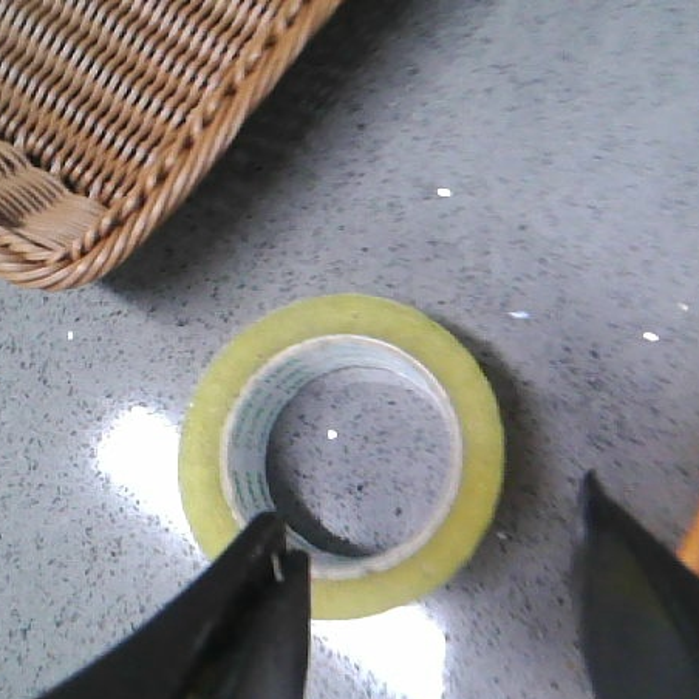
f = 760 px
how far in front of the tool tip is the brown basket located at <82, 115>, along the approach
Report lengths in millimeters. 234 millimeters.
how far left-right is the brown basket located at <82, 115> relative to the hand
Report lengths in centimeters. 14.5 centimeters left.
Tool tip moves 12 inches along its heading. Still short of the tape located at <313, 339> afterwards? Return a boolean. False
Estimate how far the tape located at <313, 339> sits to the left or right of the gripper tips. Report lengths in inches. 1.6 inches left.
